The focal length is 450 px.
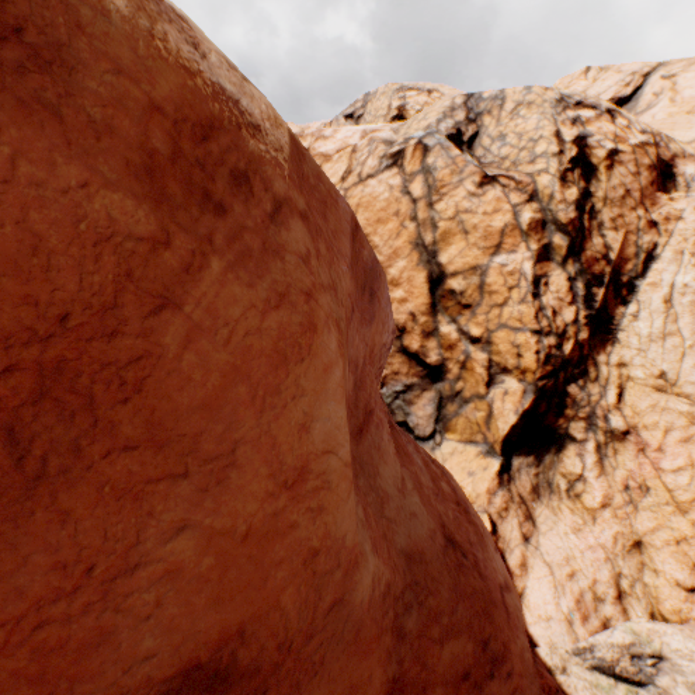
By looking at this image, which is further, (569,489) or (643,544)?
(569,489)

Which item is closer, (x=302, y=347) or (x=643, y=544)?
(x=302, y=347)

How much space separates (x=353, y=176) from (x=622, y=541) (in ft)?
66.2

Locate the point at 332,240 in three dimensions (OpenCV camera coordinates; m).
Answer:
(-0.11, -0.75, 3.12)

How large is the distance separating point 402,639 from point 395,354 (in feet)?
63.0

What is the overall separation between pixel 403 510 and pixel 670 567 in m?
19.6

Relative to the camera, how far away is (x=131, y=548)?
170cm

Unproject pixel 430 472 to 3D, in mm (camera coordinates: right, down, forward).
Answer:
(1026, 1553, 5737)

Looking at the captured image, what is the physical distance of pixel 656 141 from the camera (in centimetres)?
2366

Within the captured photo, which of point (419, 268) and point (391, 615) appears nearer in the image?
point (391, 615)

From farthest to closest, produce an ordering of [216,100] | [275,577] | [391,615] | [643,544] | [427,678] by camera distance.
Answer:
[643,544] > [427,678] > [391,615] > [275,577] > [216,100]

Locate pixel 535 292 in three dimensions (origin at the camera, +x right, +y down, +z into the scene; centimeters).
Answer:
(806, -240, 1962)

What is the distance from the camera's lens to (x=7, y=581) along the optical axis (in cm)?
146

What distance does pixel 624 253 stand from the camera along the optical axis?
2135 centimetres

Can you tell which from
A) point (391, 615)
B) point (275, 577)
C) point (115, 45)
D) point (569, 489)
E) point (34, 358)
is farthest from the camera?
point (569, 489)

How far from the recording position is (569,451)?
2077 centimetres

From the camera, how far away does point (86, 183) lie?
138 centimetres

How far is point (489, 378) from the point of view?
800 inches

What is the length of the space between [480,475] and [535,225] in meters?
11.2

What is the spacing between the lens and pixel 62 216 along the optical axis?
1.35 m

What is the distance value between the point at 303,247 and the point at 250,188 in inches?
17.7

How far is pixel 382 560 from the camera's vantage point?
127 inches

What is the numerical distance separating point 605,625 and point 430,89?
6751cm
